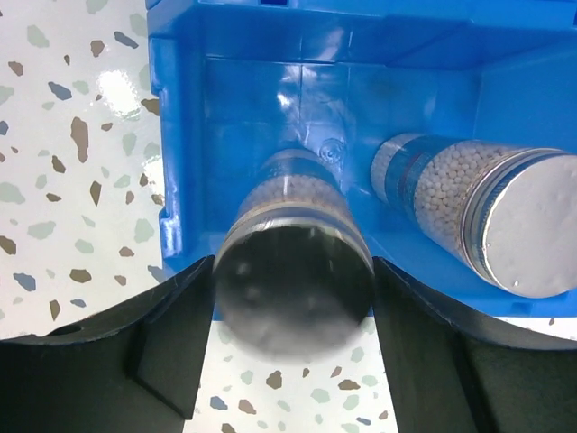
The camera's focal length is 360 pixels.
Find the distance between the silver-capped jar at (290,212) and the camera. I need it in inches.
about 4.6 inches
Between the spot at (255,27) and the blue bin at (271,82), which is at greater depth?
the blue bin at (271,82)
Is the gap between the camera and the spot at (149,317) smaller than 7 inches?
yes
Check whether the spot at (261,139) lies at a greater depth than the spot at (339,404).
no
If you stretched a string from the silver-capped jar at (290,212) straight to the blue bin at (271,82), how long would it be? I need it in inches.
about 6.4 inches
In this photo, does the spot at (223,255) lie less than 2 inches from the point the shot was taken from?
no
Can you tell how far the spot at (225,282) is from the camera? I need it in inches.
about 4.7 inches
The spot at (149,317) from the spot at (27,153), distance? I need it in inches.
about 9.4 inches
